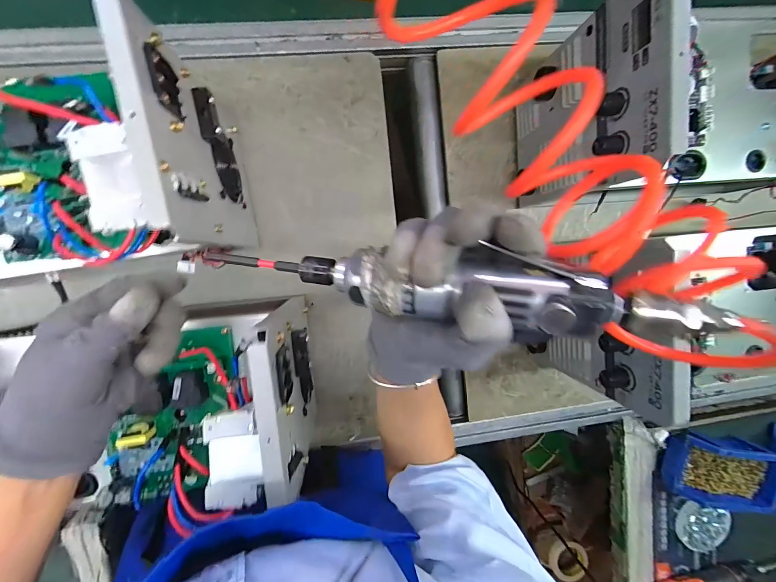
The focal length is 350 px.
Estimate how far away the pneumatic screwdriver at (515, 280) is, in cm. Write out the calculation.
Edges: (211, 252), (600, 331)
Real size parallel to the image plane ≈ 24.3 cm
Size in pixels = sqrt((600 - 211)^2 + (331 - 252)^2) = 397 px
Depth = focal length * real size / size in pixels = 350 * 24.3 / 397 = 21.4 cm
